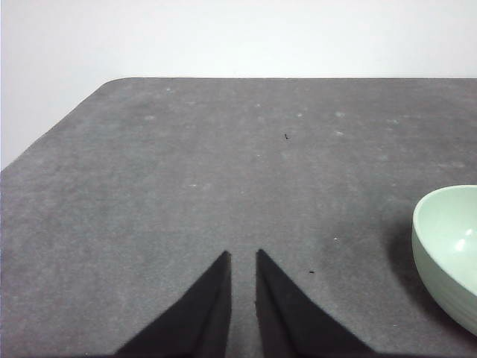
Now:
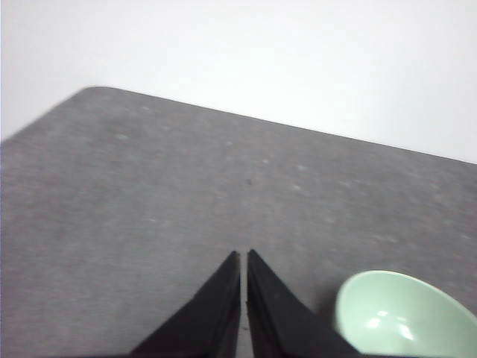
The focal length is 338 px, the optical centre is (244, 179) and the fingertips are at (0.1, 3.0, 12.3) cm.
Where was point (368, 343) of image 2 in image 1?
[457, 268]
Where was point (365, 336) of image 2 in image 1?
[451, 261]
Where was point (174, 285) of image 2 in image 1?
[225, 241]
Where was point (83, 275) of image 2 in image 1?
[134, 243]
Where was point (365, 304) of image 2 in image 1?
[444, 225]
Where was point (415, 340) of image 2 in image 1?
out of view
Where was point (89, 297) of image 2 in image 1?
[142, 262]
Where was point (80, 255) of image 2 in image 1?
[126, 226]
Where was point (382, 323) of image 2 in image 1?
[468, 244]
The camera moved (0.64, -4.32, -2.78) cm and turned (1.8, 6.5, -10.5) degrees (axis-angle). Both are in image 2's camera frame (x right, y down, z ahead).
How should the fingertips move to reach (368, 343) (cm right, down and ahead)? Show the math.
In image 1: (457, 268)
Lens distortion: small
Without the rotation = (457, 268) rotated by (-1.8, -6.5, 10.5) degrees = (390, 306)
Shift in y = 306 - 343 = -37 px
Pixels from centre = 306 - 179 = 127 px
Depth = (focal length * move down - pixels from centre * move ahead) / shift = (338 * (-4.32) - 127 * (-2.78)) / (-37) = (-1460.16 - (-353.06)) / (-37) = -1107.1 / (-37) = 29.9 cm
Right of the camera = (x - centre x) * depth / focal length = (368 - 244) * 29.9 / 338 = 11.0 cm
Down from the camera = (y - centre y) * depth / focal length = (343 - 179) * 29.9 / 338 = 14.5 cm
From the fingertips = (right, down, depth) - fingertips = (11.0, 14.5, 29.9) - (0.1, 3.0, 12.3) = (10.9, 11.5, 17.6) cm
Would the fingertips close on that exact spot? no
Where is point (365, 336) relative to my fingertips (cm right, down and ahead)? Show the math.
In image 1: (451, 261)
Lens distortion: small
Without the rotation = (451, 261) rotated by (-1.8, -6.5, 10.5) degrees = (385, 299)
Shift in y = 299 - 336 = -37 px
Pixels from centre = 299 - 179 = 120 px
Depth = (focal length * move down - pixels from centre * move ahead) / shift = (338 * (-4.32) - 120 * (-2.78)) / (-37) = (-1460.16 - (-333.6)) / (-37) = -1126.56 / (-37) = 30.4 cm
Right of the camera = (x - centre x) * depth / focal length = (365 - 244) * 30.4 / 338 = 10.9 cm
Down from the camera = (y - centre y) * depth / focal length = (336 - 179) * 30.4 / 338 = 14.1 cm
From the fingertips = (right, down, depth) - fingertips = (10.9, 14.1, 30.4) - (0.1, 3.0, 12.3) = (10.8, 11.1, 18.1) cm
Would the fingertips close on that exact spot? no
